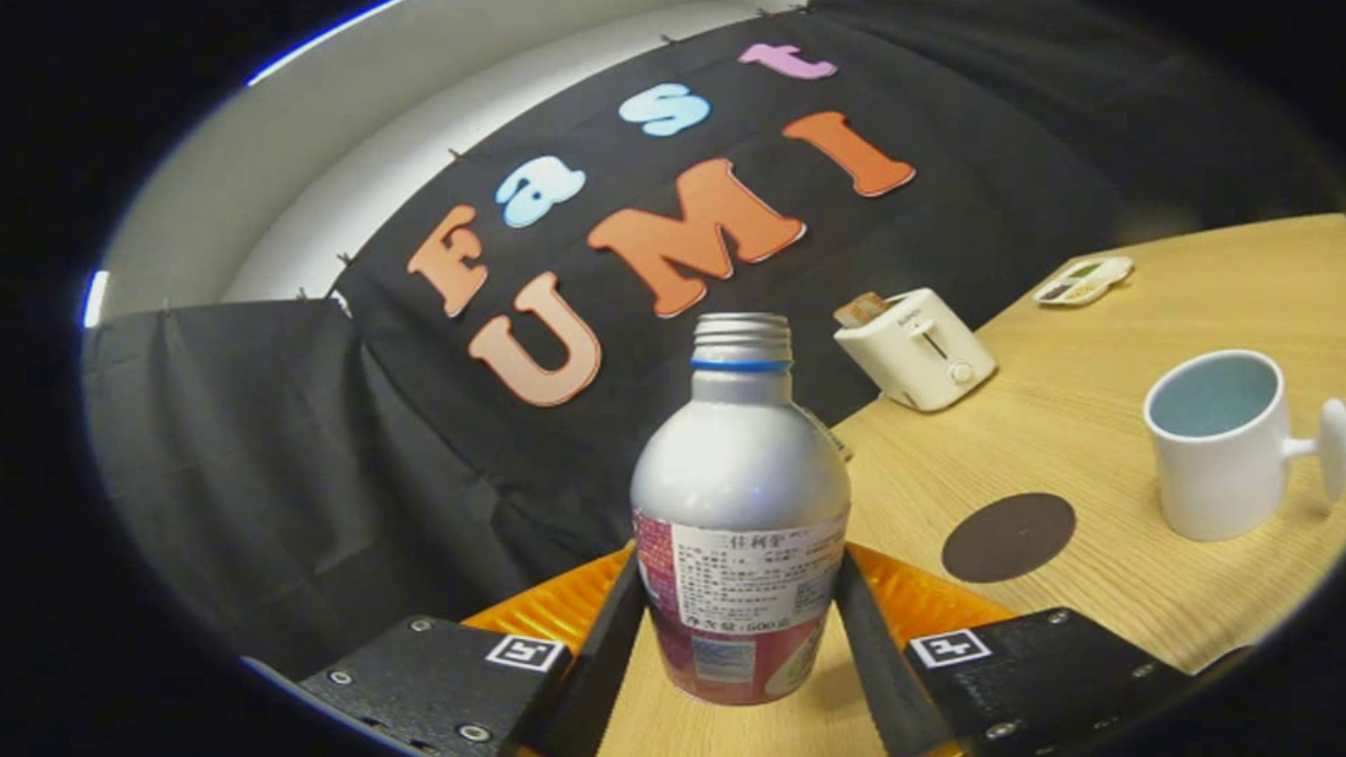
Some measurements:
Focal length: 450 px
Find the true width of the bottle. Reply in plain English.

I'd say 0.06 metres.

Tell me the distance from the camera to the bottle. Reply in plain English.

Looks like 0.10 metres.

How much distance separates the camera from the coaster? Reply in plain English.

The camera is 0.24 metres from the coaster.

